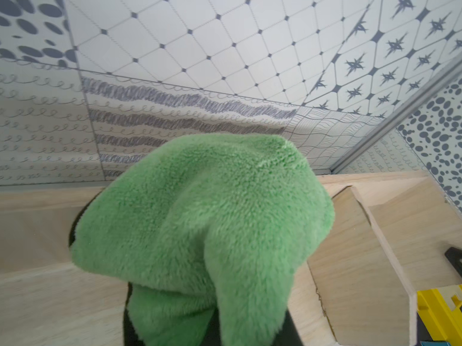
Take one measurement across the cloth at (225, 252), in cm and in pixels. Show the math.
Real size: about 8.8 cm
Opposite edges: (145, 157), (283, 321)
Apparent size = sqrt((283 - 145)^2 + (321 - 157)^2) = 214 px
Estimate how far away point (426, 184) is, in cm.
31.9
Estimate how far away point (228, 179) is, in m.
0.080
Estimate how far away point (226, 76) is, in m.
0.363
